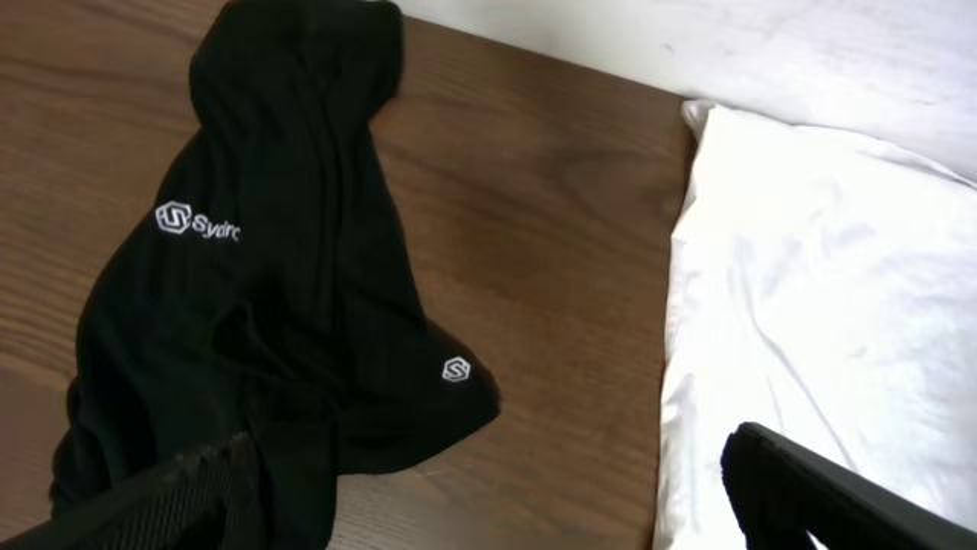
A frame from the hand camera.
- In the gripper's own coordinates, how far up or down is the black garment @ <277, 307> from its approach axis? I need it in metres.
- down 0.086 metres
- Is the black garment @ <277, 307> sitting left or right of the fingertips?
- left
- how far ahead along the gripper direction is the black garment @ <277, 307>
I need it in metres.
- approximately 0.205 metres
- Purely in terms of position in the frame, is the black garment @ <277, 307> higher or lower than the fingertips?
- higher
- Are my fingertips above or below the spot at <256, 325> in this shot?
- below
